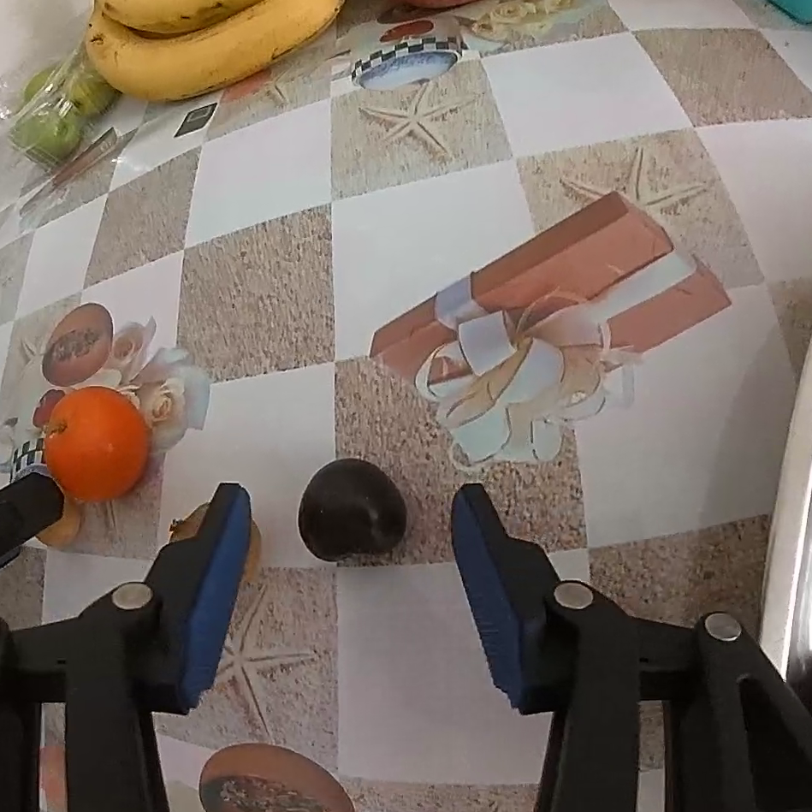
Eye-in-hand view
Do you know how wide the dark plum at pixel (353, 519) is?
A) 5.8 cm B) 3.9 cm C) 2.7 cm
C) 2.7 cm

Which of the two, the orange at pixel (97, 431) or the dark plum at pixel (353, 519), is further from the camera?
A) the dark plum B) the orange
B) the orange

